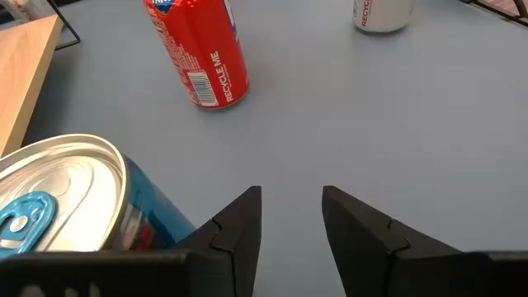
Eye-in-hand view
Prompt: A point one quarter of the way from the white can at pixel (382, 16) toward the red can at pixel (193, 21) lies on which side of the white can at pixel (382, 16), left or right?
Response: left

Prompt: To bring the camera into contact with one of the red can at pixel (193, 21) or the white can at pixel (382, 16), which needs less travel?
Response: the red can

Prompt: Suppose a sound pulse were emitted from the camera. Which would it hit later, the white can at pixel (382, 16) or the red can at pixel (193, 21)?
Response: the white can

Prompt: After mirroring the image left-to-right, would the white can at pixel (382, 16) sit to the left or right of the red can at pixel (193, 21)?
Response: left

